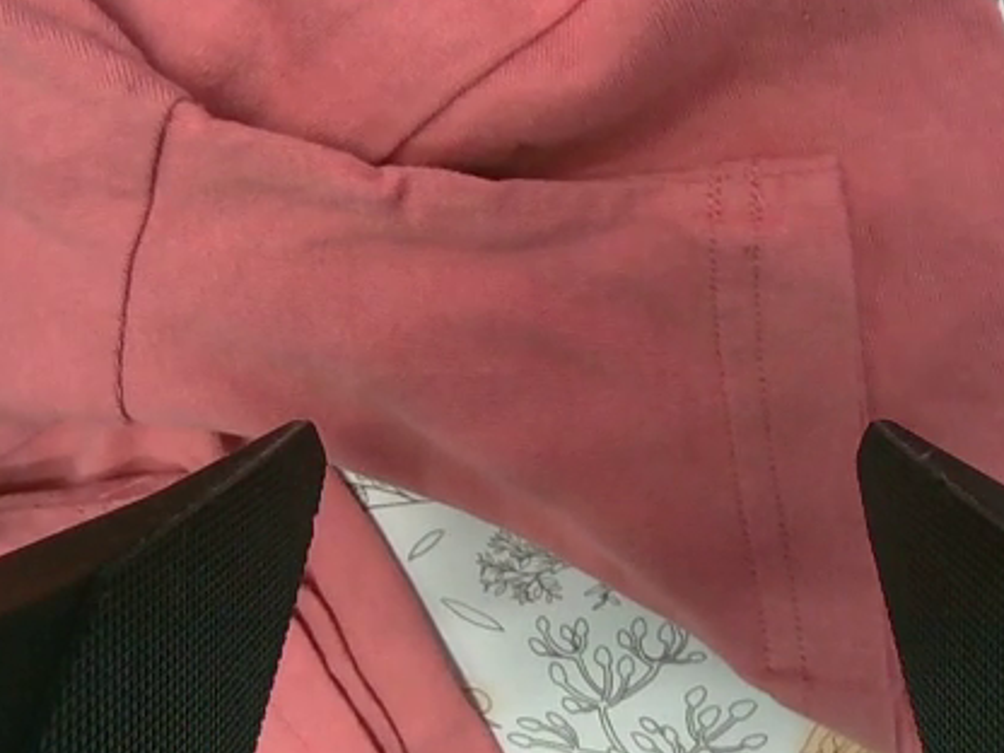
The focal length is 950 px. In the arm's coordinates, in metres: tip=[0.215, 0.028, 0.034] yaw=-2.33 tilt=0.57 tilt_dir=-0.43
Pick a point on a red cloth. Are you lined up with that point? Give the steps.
Red cloth: pixel (534, 112)
Spot straight below the gripper: (603, 411)
Error right in the image: about -0.009 m
Error up in the image: about 0.050 m
Image right, in the arm's axes = (cos(yaw), sin(yaw)) = (cos(-2.33), sin(-2.33)) = (-0.688, -0.725)
Image up, in the arm's axes = (-sin(yaw), cos(yaw)) = (0.725, -0.688)
Move = error right * image right + error up * image up = -0.009 * (-0.688, -0.725) + 0.050 * (0.725, -0.688) = (0.042, -0.028) m
Goal = tip + move = (0.215, 0.028) + (0.042, -0.028) = (0.257, 0.000) m
Length of the move = sqrt(0.042^2 + (-0.028)^2) = 0.050 m
Lined up (within 0.02 m)? 0.050 >= 0.02, so no
